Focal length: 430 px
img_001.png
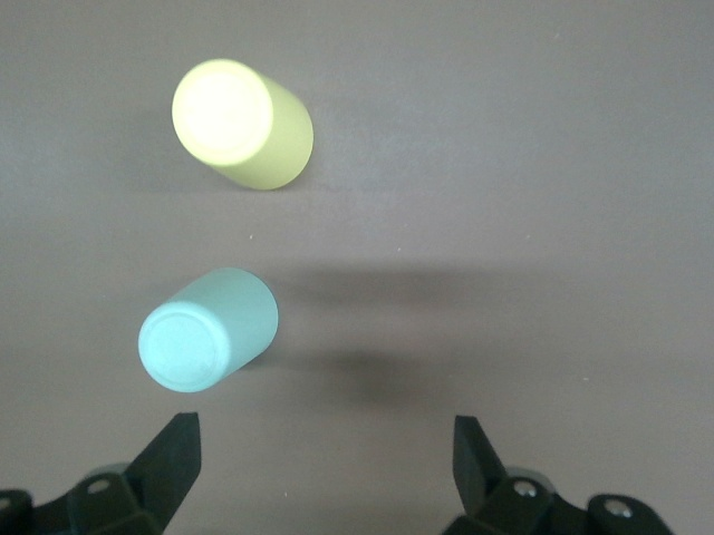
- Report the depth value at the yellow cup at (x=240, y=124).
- 234 millimeters
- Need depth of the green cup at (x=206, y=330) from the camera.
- 248 millimeters
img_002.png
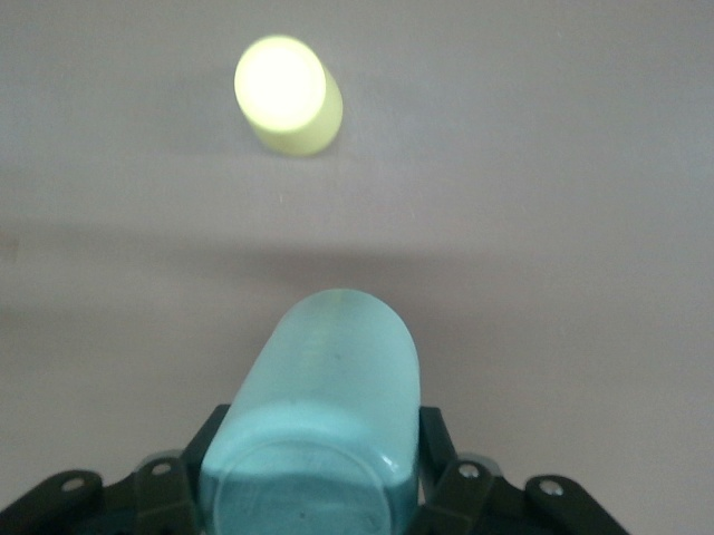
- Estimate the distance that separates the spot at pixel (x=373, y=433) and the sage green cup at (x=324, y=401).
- 14 millimeters
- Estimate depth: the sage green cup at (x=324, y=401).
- 109 millimeters
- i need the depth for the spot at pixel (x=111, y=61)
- 334 millimeters
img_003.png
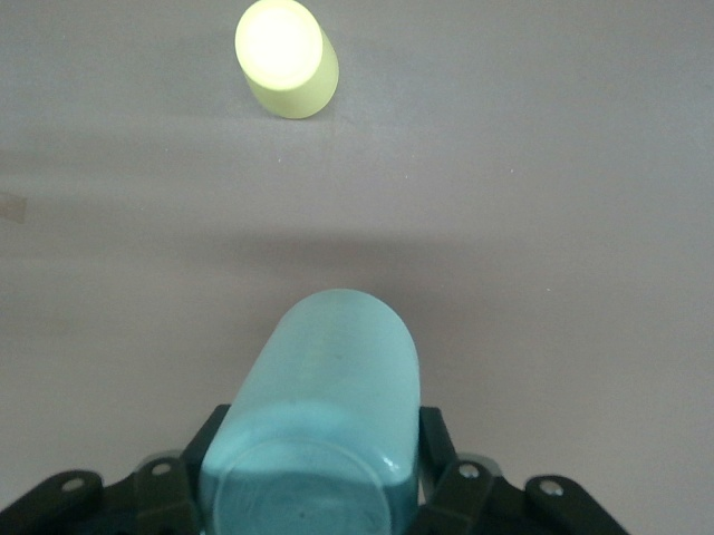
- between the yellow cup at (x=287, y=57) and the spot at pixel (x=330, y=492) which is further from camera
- the yellow cup at (x=287, y=57)
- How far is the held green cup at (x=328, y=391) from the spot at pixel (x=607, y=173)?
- 376 millimeters
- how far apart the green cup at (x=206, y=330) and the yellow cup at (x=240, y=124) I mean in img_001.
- 117 millimeters
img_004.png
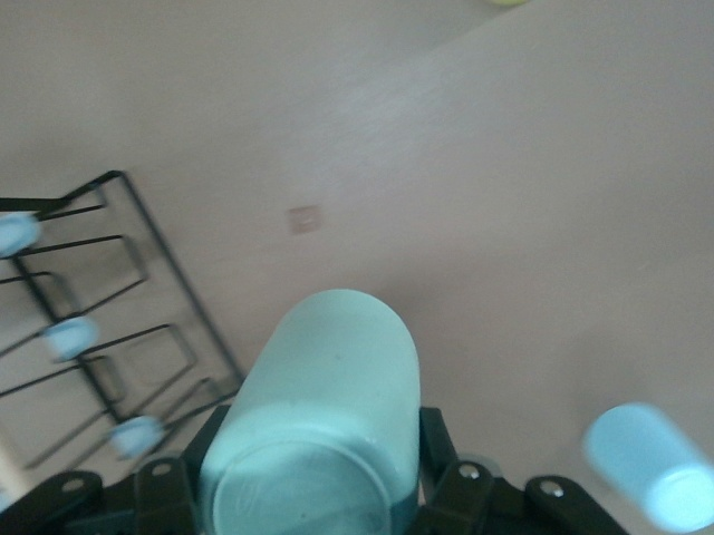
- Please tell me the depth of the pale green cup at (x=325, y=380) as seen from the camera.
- 121 millimeters
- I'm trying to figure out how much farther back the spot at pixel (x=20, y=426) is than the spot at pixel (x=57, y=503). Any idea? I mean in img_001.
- 247 millimeters
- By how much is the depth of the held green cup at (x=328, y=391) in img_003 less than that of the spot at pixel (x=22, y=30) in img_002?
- 214 millimeters
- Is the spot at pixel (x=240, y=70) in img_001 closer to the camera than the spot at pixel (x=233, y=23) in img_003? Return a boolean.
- true
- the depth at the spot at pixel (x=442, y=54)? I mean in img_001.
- 302 millimeters
